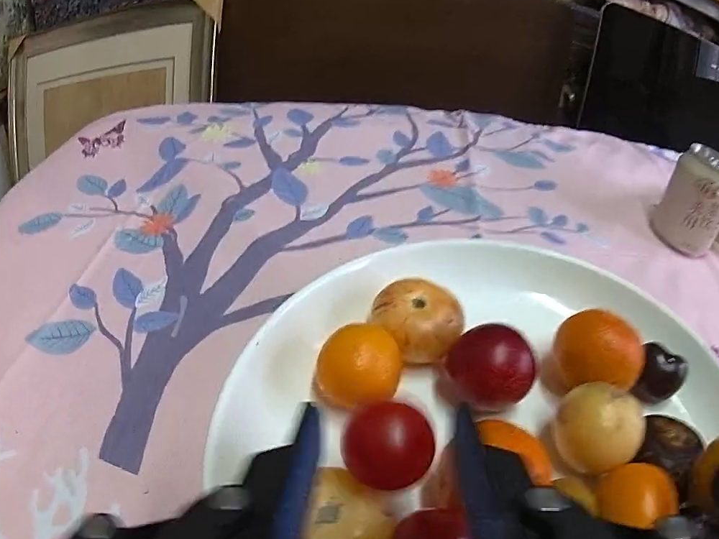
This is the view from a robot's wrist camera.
Before I pick it up, is the dark red plum wider than 7.5 cm? True or false? False
In this image, is the small red tomato narrower than 1 cm? True or false? False
checking depth order, the pink cloth or the white plate nearer the camera? The white plate
What's the distance to the small red tomato from the camera position, in cm? 13.2 cm
